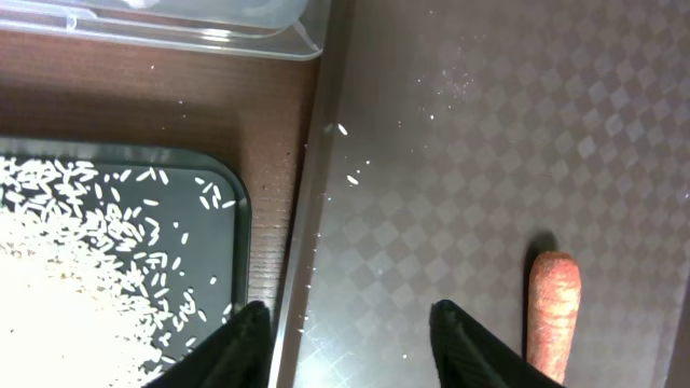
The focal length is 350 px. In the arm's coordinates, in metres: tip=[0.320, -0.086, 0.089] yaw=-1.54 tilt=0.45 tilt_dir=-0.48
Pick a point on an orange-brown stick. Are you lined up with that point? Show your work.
Orange-brown stick: pixel (554, 274)
Going straight down, the gripper lands at: (304, 246)
Gap right in the image ≈ 0.145 m
Gap up in the image ≈ -0.018 m
Image right, in the arm's axes = (cos(yaw), sin(yaw)) = (cos(-1.54), sin(-1.54)) = (0.031, -1.000)
Image up, in the arm's axes = (-sin(yaw), cos(yaw)) = (1.000, 0.031)
Move = gap right × image right + gap up × image up = 0.145 × (0.031, -1.000) + (-0.018) × (1.000, 0.031) = (-0.014, -0.146) m
Target = tip + move = (0.320, -0.086) + (-0.014, -0.146) = (0.306, -0.232) m
Length of the move = √((-0.014)² + (-0.146)²) = 0.147 m
Lined up (within 0.02 m)? 0.147 ≥ 0.02, so no
